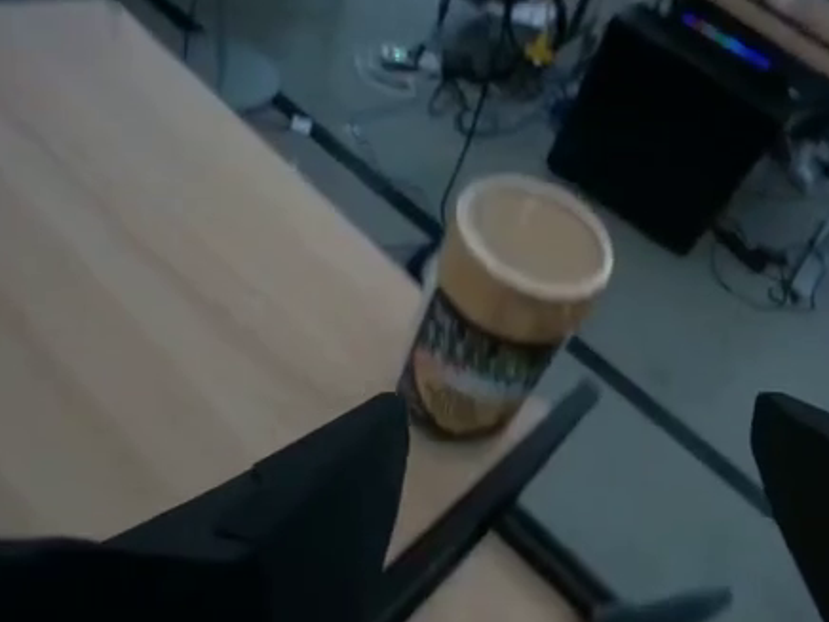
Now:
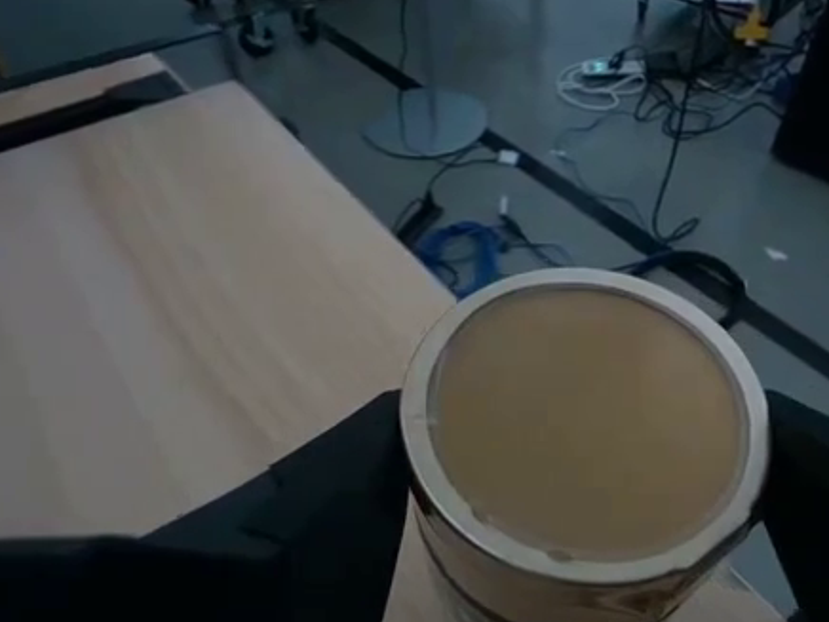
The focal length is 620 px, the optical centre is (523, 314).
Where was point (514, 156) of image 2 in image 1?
[307, 125]
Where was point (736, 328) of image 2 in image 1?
hidden
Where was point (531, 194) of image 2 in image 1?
[323, 165]
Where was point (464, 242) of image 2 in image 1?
hidden
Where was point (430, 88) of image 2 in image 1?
[219, 36]
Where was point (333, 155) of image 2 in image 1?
hidden
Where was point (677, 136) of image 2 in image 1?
[470, 134]
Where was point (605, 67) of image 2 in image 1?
[404, 56]
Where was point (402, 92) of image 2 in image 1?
[186, 34]
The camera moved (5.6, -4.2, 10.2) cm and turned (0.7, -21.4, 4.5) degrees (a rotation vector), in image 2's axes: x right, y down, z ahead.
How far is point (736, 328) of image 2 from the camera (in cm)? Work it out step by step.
Match in image 1: hidden, so can't triangulate
Depth ≈ 144.3 cm
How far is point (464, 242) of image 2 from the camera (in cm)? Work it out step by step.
Match in image 1: hidden, so can't triangulate
Depth ≈ 160.2 cm
